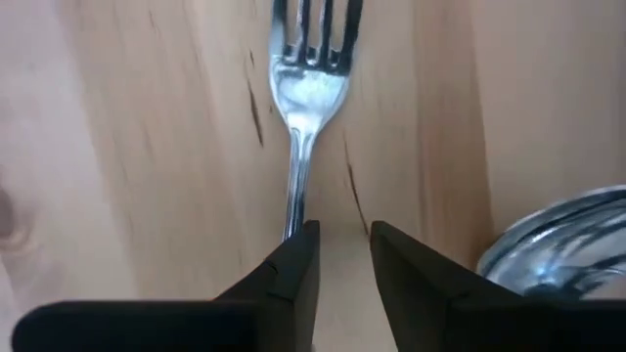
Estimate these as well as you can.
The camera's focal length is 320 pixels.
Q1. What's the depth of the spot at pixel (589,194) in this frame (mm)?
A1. about 111 millimeters

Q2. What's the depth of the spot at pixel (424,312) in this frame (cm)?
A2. about 6.6 centimeters

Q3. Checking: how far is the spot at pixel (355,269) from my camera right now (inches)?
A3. about 4.7 inches

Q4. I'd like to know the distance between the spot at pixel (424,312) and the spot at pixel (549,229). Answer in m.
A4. about 0.072 meters

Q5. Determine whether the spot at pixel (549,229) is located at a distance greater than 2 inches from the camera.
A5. yes

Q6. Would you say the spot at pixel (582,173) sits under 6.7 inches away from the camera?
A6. yes

